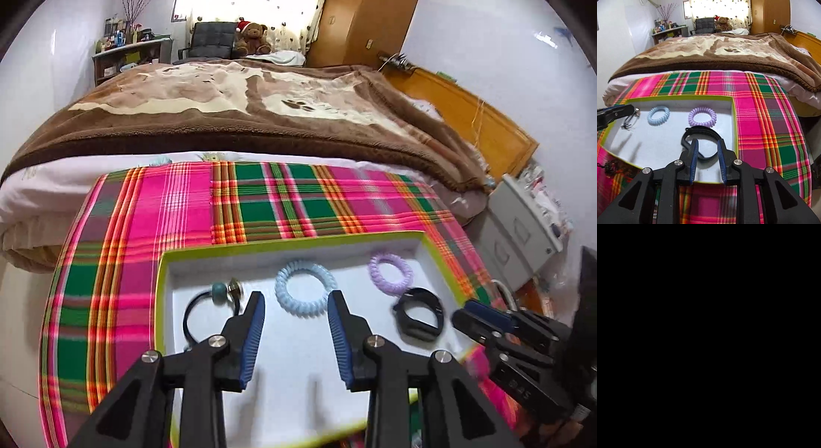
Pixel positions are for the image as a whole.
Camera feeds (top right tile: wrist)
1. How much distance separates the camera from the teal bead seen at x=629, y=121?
8 inches.
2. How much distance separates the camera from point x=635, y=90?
12 inches.
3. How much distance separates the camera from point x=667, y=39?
72 inches.
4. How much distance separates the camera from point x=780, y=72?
15 inches.
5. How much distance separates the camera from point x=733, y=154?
4 inches.
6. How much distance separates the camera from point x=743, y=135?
7 inches.
